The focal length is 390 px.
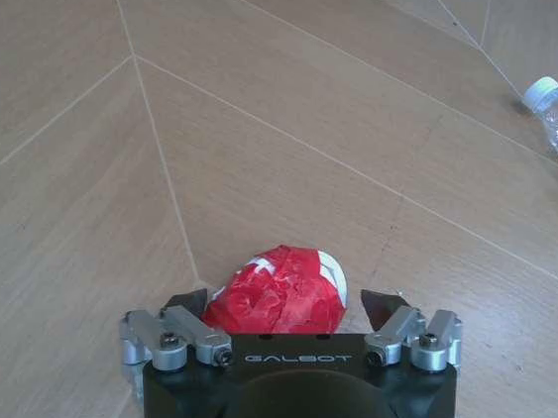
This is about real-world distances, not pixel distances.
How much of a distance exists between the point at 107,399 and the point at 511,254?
12.04 inches

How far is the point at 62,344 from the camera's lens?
0.194 meters

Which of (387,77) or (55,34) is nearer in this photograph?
(55,34)

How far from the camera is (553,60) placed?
1.728 feet

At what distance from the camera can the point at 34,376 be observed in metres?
0.183

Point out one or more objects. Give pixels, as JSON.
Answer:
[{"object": "red-and-white scrap", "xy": [278, 290]}]

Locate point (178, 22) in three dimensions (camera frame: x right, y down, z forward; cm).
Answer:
(-9.1, -17.0, 34.9)

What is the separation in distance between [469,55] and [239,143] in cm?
34.0

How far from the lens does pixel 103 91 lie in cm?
28.3

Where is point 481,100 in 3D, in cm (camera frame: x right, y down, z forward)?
(21.9, -11.8, 42.6)

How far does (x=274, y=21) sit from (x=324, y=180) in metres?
0.197

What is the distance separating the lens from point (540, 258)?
0.323 meters

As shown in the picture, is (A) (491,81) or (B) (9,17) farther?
(A) (491,81)

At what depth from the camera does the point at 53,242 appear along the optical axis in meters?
0.217

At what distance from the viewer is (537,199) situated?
1.188 ft

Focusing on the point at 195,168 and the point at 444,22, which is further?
the point at 444,22

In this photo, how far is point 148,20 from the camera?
33.8cm
